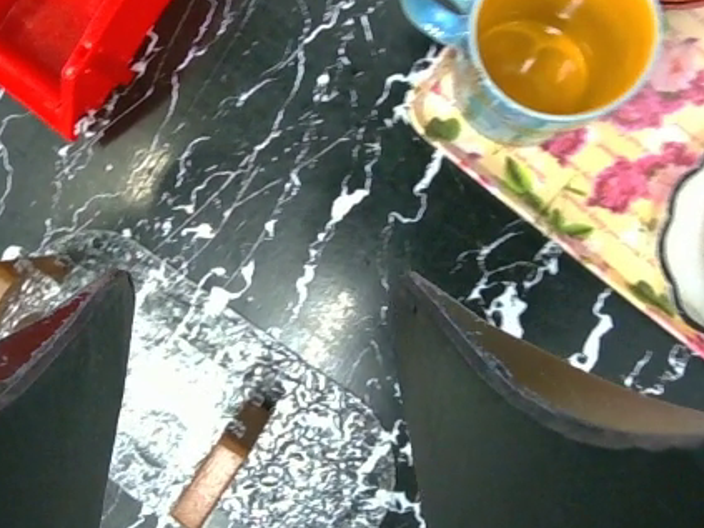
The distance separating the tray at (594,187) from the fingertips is 13.0 in.
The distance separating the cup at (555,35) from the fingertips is 12.7 in.
